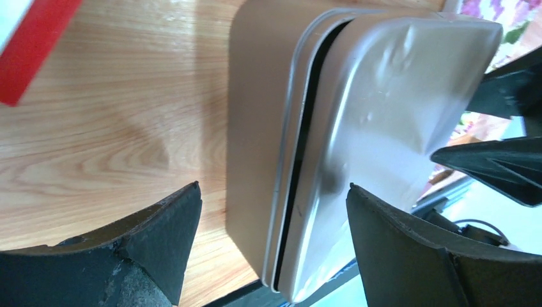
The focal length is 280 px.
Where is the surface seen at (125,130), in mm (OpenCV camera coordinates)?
(-75, -13, 136)

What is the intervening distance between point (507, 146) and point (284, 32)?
17.6 centimetres

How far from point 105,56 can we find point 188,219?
0.258 ft

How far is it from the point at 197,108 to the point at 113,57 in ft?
0.155

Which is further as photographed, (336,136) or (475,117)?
(475,117)

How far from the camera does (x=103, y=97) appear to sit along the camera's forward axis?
0.403 feet

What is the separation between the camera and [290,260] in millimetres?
158

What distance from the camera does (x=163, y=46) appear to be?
12.7cm

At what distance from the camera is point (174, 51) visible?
0.430 feet

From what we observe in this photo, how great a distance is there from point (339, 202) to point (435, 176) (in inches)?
17.03

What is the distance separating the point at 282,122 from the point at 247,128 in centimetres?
3.4

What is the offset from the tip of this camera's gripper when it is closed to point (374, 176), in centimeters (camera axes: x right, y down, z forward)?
(6.1, -0.5, 1.7)

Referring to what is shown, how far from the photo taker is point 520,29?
0.370 m

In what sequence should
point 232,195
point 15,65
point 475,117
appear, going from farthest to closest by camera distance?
point 475,117 > point 232,195 > point 15,65

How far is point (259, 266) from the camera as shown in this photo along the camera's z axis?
0.182 metres

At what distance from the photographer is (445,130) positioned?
215 millimetres

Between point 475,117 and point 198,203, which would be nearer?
point 198,203

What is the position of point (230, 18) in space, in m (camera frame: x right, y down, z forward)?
(-0.023, -0.069, 0.139)

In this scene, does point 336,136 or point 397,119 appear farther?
point 397,119

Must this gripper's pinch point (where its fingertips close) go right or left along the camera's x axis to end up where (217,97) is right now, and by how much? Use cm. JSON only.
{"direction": "left", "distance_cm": 3.2}

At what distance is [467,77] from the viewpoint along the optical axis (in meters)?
0.190

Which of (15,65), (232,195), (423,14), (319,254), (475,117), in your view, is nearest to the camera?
(15,65)

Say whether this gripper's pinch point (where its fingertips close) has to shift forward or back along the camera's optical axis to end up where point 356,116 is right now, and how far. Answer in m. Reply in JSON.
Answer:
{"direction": "back", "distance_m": 0.028}

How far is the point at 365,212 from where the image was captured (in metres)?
0.119

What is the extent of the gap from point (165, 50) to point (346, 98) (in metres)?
0.086

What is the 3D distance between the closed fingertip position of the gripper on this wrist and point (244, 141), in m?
0.032

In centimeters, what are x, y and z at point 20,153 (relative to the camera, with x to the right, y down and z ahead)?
(-10.7, -0.1, 11.5)
